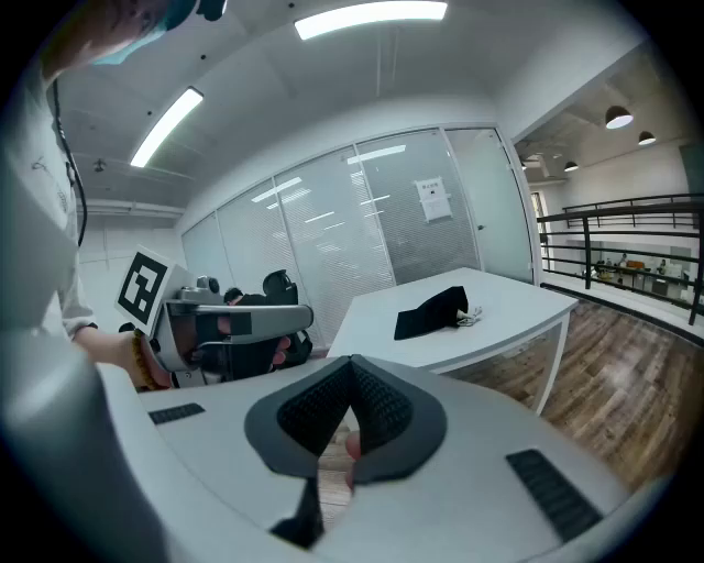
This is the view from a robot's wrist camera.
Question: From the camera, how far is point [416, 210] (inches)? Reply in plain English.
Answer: The camera sees point [416, 210] at a depth of 67.1 inches.

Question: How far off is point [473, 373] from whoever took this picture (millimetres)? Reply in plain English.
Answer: The range from the camera to point [473, 373] is 1066 millimetres.

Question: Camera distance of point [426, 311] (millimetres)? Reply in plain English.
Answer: From the viewpoint of this photo, point [426, 311] is 607 millimetres away.

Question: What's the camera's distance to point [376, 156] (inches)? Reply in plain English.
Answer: Point [376, 156] is at a depth of 65.0 inches.

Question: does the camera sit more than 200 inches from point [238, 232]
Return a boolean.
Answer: false

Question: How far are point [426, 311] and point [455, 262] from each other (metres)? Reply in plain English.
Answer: Point [426, 311] and point [455, 262] sit about 1.470 metres from each other.

